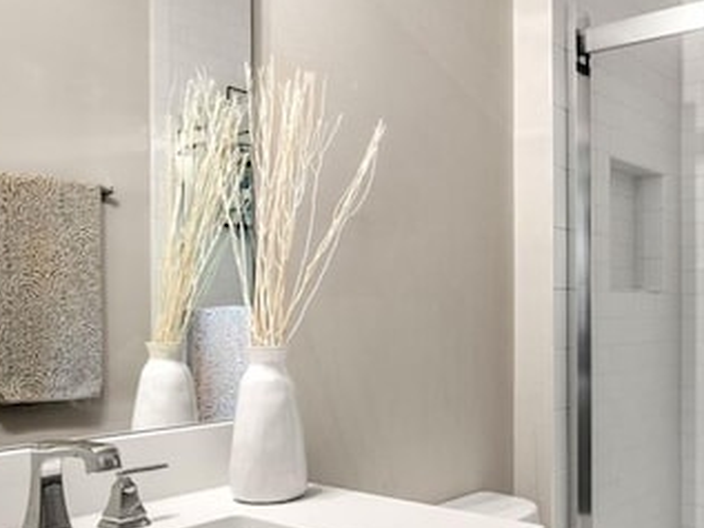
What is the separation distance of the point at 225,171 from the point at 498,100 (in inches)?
33.4

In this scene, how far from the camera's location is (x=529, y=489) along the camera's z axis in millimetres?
1918

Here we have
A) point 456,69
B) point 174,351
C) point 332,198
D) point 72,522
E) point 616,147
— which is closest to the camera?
point 72,522

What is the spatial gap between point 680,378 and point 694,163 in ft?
2.31

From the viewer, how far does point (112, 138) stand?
1271 millimetres

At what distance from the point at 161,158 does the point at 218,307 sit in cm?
25

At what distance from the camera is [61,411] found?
1.19 m

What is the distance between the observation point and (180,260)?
1337 mm

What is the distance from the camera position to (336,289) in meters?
1.54

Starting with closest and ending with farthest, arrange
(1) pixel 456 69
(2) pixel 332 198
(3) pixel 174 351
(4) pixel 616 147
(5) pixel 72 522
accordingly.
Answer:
(5) pixel 72 522 → (3) pixel 174 351 → (2) pixel 332 198 → (1) pixel 456 69 → (4) pixel 616 147

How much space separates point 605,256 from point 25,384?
1475 millimetres

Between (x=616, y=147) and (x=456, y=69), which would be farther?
(x=616, y=147)

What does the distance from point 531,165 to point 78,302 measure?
1.17 meters

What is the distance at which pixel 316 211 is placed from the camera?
59.8 inches

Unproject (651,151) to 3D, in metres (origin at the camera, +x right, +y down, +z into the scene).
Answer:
(0.92, -0.34, 2.38)

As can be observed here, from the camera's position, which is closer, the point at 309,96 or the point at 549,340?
the point at 309,96

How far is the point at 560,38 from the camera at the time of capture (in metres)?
2.00

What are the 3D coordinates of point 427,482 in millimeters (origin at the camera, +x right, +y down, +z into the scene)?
(164, 477, 1697)

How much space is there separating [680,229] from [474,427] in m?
1.10

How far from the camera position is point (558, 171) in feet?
6.45

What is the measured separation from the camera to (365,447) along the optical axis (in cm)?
157

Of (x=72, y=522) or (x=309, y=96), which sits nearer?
(x=72, y=522)

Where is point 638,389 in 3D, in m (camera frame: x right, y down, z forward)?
(0.83, 0.36, 2.21)
